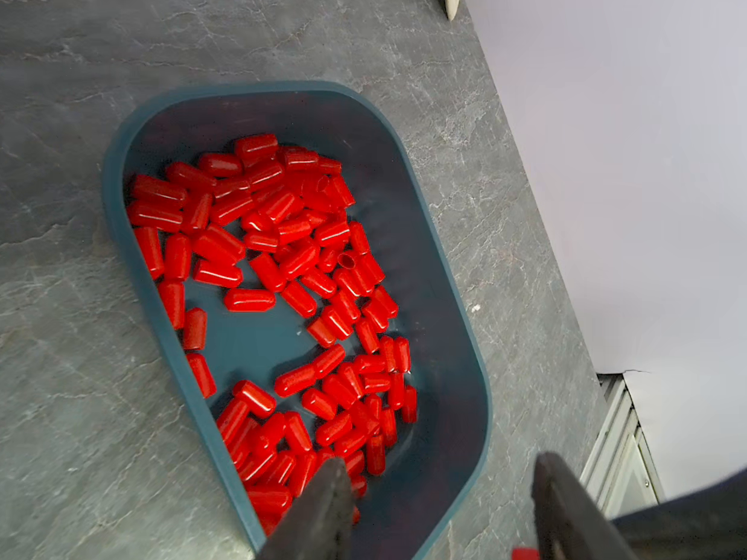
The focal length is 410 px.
Q: Forward gap along the gripper's pointing direction between gripper tips and the dark blue tray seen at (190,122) (m)? Reply in plain English.
A: Still 0.136 m.
Q: Does the dark blue tray lie on the left-hand or right-hand side of the gripper? Reply in plain English.
A: My answer: left.
Q: In the wrist camera, up or down from the end effector centerline, how far is the dark blue tray (m)? Reply in plain English.
A: Approximately 0.051 m up.
